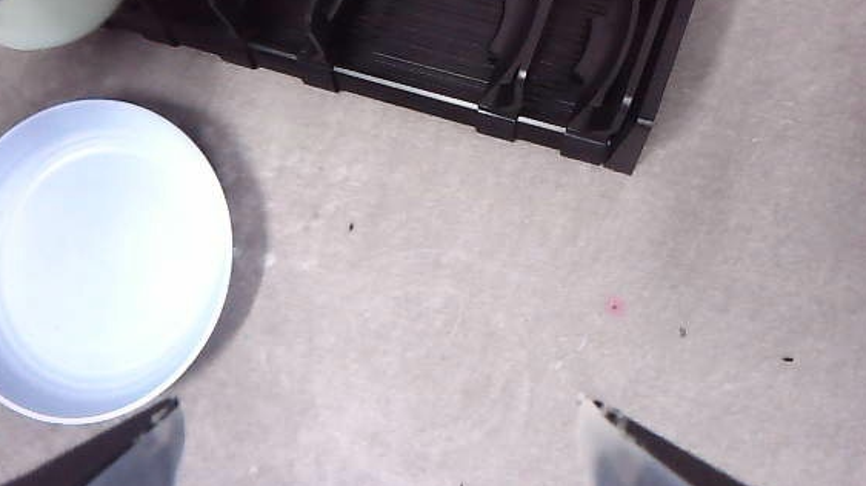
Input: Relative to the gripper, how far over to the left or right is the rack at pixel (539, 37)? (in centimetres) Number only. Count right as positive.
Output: 7.6
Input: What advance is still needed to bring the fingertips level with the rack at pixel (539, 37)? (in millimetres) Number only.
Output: 270
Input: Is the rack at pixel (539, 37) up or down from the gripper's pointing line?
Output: up
